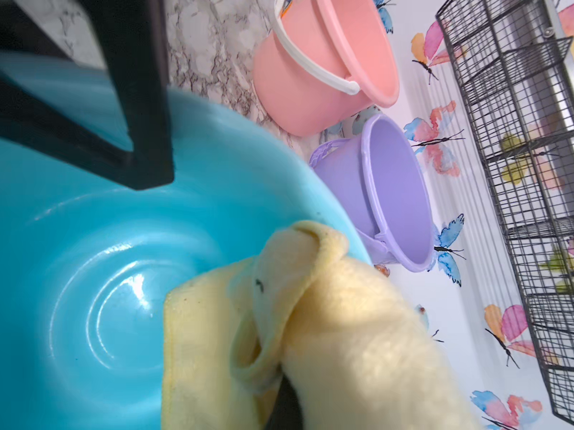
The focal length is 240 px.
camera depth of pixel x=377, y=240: 25 cm.
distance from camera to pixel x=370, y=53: 41 cm.
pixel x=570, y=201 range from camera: 34 cm.
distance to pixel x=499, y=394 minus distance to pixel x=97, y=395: 26 cm.
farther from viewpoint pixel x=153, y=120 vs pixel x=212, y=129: Pixel x=212, y=129.
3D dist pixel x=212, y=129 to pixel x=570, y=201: 55 cm.
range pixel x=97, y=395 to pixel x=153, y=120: 19 cm.
